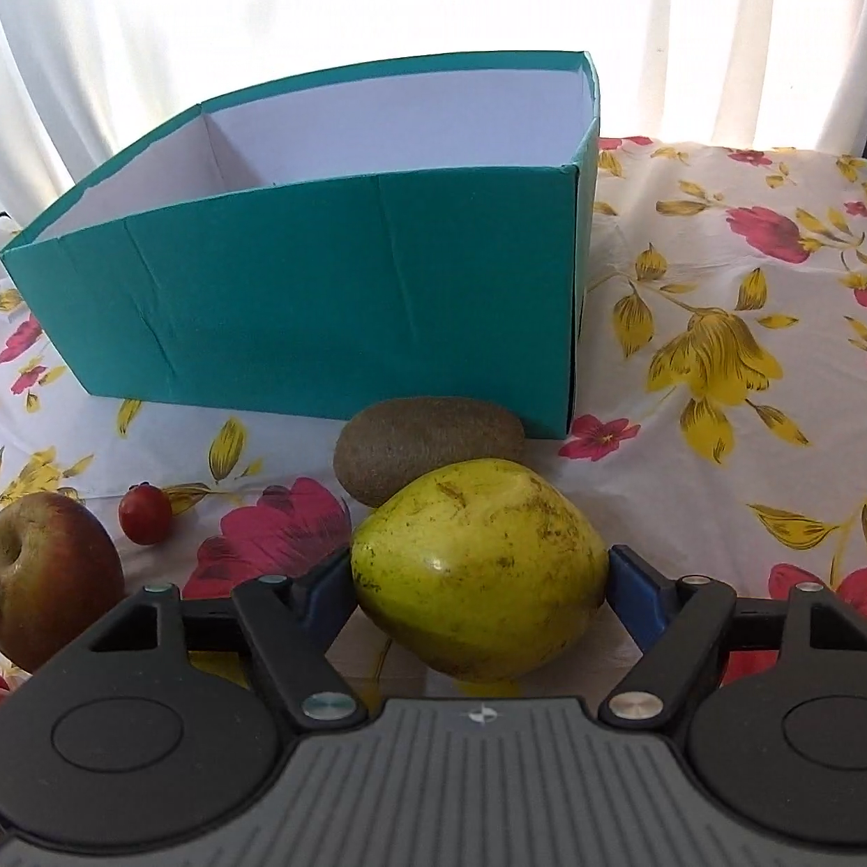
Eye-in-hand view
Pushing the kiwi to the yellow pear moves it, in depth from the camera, closer
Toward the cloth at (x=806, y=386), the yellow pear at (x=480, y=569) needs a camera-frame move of 15.2 centimetres right, 4.8 centimetres up and 10.7 centimetres forward.
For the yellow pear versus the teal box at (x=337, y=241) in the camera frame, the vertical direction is down.
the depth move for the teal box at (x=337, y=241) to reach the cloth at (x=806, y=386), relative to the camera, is farther
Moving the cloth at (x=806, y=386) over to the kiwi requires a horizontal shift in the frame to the left.
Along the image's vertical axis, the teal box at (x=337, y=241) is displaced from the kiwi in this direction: up.
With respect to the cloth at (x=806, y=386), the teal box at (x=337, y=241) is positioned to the left in the frame.
